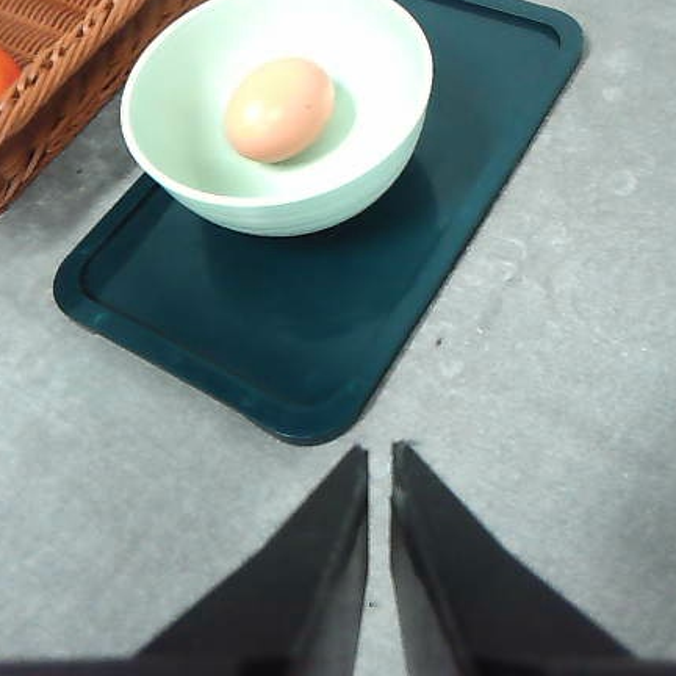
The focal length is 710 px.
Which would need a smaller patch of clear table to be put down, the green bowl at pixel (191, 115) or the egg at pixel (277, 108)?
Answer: the egg
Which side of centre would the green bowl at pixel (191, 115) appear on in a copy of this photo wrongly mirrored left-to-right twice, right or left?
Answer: left
